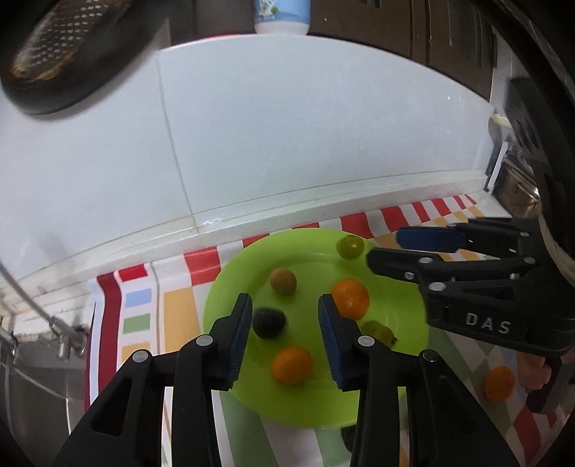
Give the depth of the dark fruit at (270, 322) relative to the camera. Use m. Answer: roughly 0.178 meters
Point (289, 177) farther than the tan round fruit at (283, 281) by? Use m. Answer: roughly 0.036 meters
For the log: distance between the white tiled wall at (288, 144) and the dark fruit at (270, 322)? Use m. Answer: roughly 0.180 meters
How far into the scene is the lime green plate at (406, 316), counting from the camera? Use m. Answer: roughly 0.188 meters
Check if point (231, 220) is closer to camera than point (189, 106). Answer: no
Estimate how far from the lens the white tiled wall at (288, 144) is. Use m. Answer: roughly 0.221 meters
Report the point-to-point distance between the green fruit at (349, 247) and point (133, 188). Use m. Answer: roughly 0.243 meters
